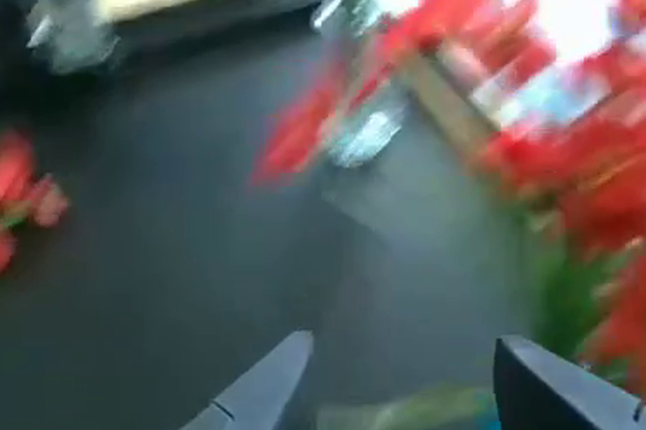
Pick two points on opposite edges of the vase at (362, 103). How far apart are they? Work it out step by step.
Physical span ≈ 13.3 cm
Edge pixels: (356, 2), (367, 163)
Apparent span = √((367 - 356)² + (163 - 2)²) = 161 px
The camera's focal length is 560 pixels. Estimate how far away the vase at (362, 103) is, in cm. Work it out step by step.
Depth = focal length × physical span / apparent span = 560 × 13.3 / 161 = 46.3 cm
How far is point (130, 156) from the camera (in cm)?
52.0
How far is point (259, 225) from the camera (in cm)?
47.3
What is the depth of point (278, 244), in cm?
46.2
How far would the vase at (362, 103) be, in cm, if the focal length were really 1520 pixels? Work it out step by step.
Depth = focal length × physical span / apparent span = 1520 × 13.3 / 161 = 125.6 cm
